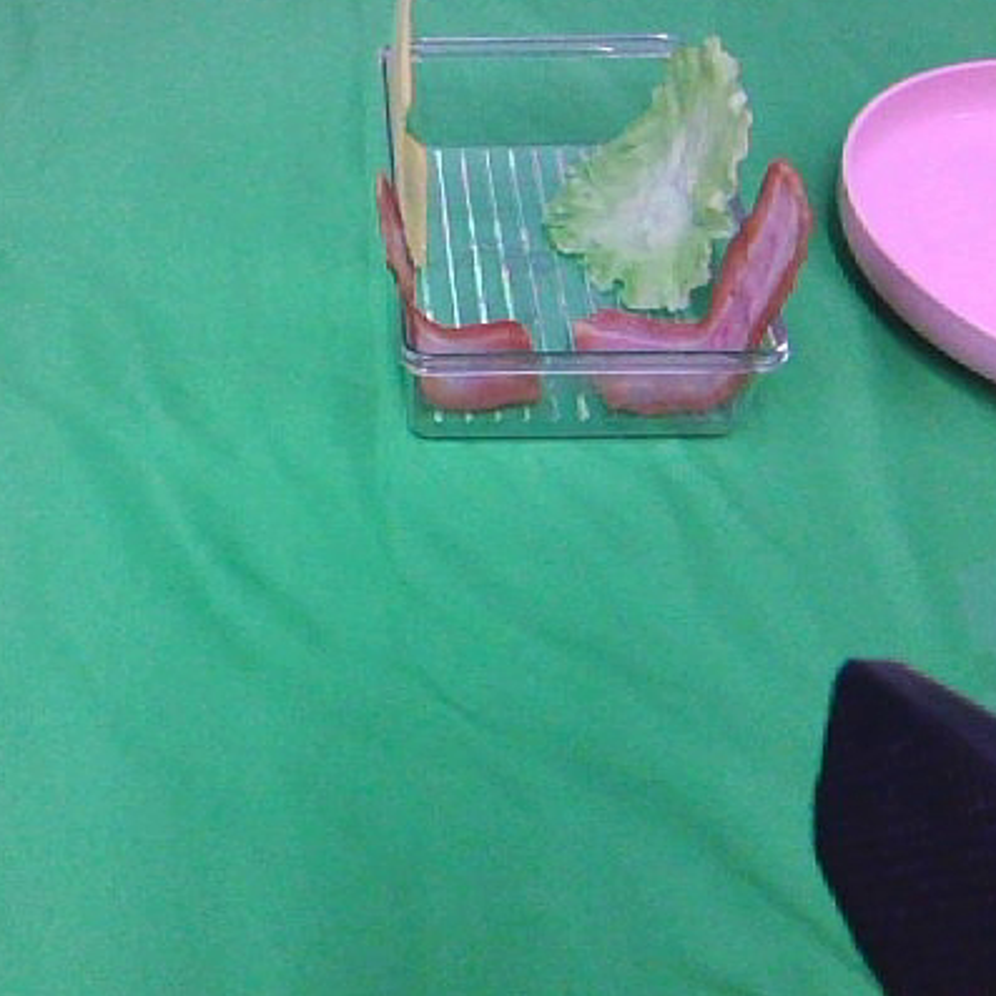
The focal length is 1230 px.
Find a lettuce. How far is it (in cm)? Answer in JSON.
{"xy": [641, 209], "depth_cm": 52.6}
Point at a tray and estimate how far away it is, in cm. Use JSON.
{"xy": [513, 109], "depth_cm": 58.8}
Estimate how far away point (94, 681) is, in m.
0.40
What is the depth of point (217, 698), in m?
0.39
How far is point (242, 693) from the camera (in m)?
0.39
